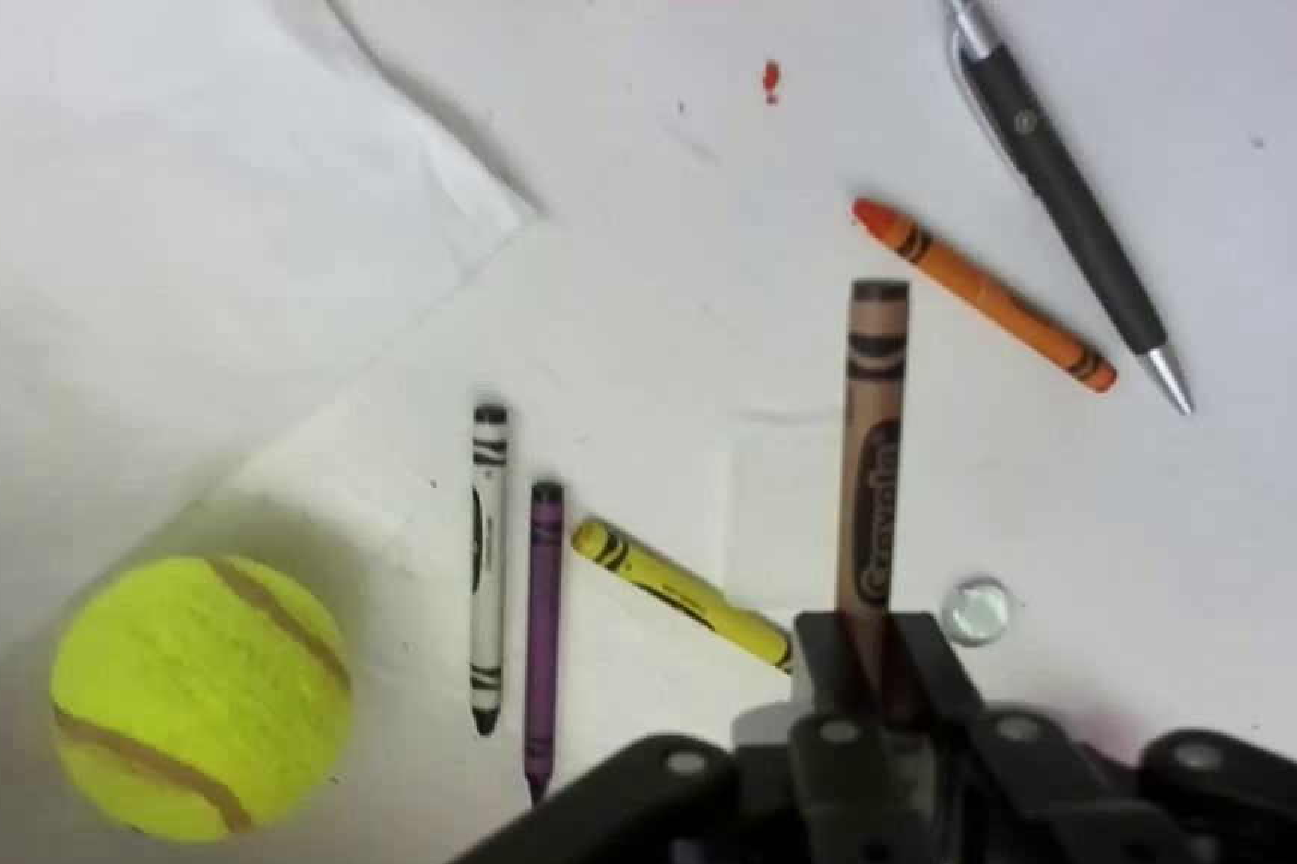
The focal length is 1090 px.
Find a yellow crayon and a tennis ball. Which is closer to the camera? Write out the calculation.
Yellow crayon: at (604, 545), depth ≈ 28.1 cm
Tennis ball: at (201, 681), depth ≈ 21.8 cm
Depths: 21.8 < 28.1
Answer: tennis ball
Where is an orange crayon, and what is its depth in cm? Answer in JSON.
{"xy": [902, 235], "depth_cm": 27.0}
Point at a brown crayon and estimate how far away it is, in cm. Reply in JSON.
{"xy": [876, 314], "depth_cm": 14.8}
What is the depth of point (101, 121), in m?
0.238
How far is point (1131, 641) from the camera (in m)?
0.323
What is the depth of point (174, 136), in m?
0.241
